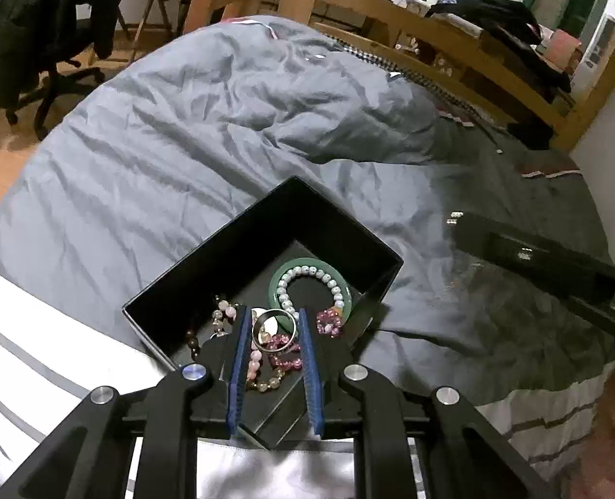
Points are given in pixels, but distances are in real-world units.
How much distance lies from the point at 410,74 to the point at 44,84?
5.306ft

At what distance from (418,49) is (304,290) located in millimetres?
1773

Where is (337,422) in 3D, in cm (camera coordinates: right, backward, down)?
(0.9, -6.6, 4.4)

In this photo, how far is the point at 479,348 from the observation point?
11.17 inches

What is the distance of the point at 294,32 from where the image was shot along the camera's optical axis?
1.412ft

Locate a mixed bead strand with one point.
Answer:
(225, 311)

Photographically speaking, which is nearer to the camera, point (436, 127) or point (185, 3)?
point (436, 127)

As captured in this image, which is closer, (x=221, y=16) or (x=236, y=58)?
(x=236, y=58)

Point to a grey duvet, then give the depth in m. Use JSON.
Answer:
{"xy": [182, 141], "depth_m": 0.277}

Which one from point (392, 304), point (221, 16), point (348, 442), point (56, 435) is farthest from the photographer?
point (221, 16)

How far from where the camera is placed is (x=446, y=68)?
0.929 meters

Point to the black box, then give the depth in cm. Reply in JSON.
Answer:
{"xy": [200, 258], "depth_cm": 19.0}

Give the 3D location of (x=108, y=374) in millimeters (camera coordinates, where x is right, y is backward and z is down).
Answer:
(-138, -164, 90)

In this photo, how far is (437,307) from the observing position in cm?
28.6

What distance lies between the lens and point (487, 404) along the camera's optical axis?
10.18 inches

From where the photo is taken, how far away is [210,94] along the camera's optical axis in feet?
1.052

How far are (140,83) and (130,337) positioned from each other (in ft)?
0.948

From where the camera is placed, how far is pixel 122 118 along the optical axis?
26.9 centimetres

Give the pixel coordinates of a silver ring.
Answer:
(274, 330)

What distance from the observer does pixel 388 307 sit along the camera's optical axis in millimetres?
279
